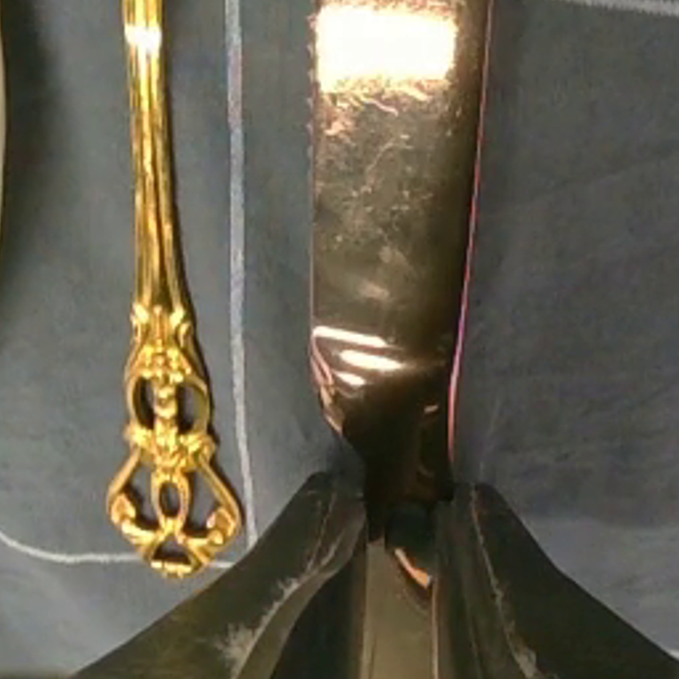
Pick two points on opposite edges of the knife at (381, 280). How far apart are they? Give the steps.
Actual size ~ 1.8 cm
Edges: (311, 275), (462, 286)
Size in pixels = sqrt((462 - 311)**2 + (286 - 275)**2) = 151 px
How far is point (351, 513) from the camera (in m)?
0.12
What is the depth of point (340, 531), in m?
0.12
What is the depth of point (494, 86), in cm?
11.5
